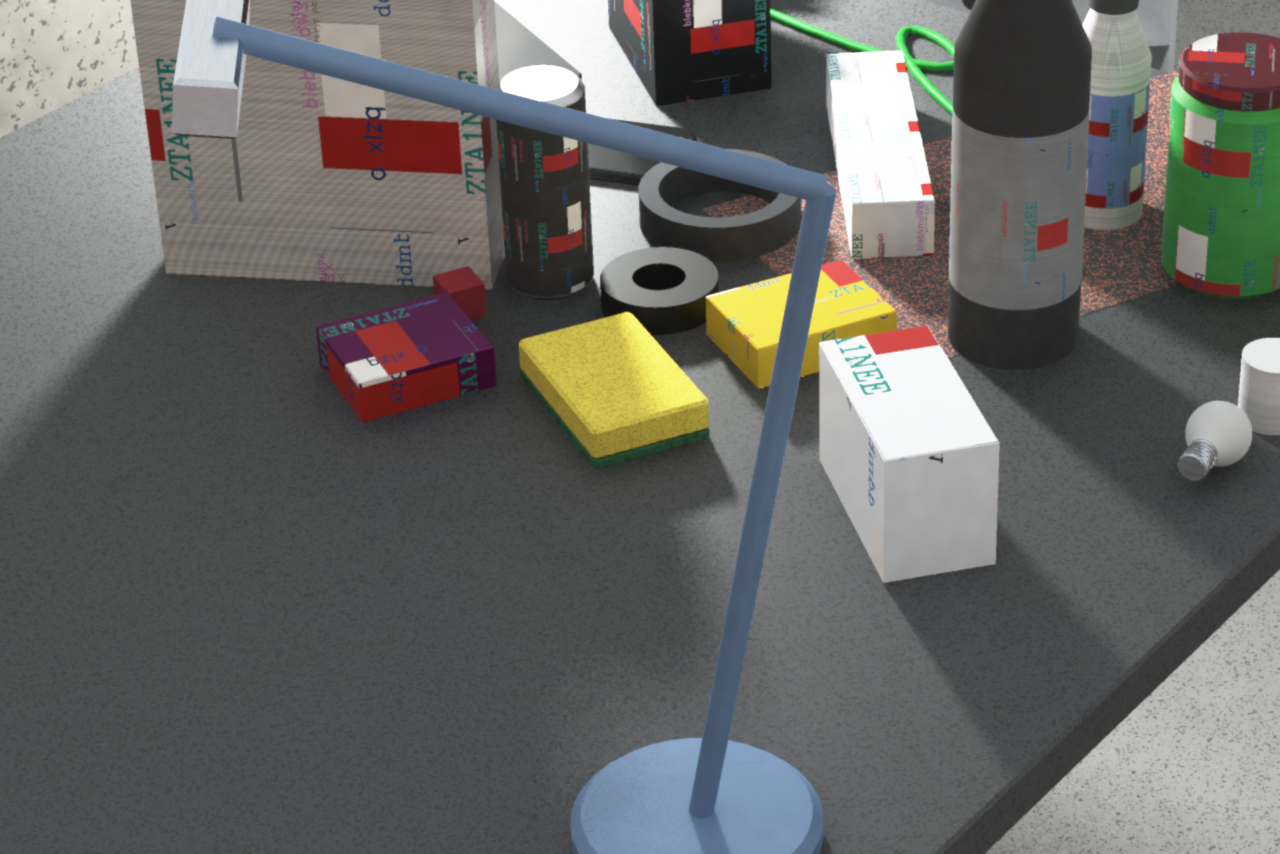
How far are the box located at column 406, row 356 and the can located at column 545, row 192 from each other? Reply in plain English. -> Between the box located at column 406, row 356 and the can located at column 545, row 192, the distance is 0.14 m.
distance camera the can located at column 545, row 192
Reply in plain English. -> The camera sees the can located at column 545, row 192 at a depth of 1.90 m.
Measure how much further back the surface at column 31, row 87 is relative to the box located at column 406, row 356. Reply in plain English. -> From the camera, the surface at column 31, row 87 is more distant than the box located at column 406, row 356 by 0.31 m.
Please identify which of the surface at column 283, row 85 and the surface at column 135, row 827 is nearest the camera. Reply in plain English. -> Between the surface at column 283, row 85 and the surface at column 135, row 827, the one more in the foreground is the surface at column 135, row 827.
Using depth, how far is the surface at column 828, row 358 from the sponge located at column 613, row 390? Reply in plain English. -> The segment joining the surface at column 828, row 358 and the sponge located at column 613, row 390 has a length of 0.14 m.
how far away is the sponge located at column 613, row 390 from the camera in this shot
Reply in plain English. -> From the viewpoint of this photo, the sponge located at column 613, row 390 is 1.81 m away.
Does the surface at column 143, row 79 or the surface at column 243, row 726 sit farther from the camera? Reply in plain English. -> In this photo, of the surface at column 143, row 79 and the surface at column 243, row 726, the more distant one is the surface at column 143, row 79.
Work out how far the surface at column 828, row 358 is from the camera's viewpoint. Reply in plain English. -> Along the camera's viewing axis, the surface at column 828, row 358 is 1.73 m out.
